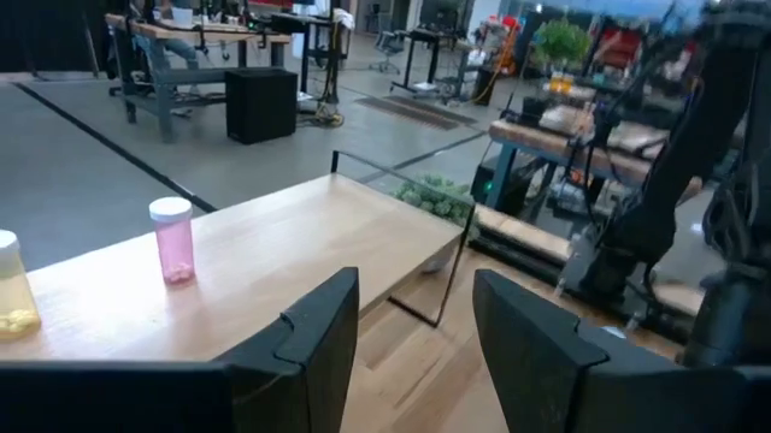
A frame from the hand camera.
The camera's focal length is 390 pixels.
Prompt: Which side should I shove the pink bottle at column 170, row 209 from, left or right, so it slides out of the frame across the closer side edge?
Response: right

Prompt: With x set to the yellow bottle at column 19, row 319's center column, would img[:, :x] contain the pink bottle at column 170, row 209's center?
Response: no

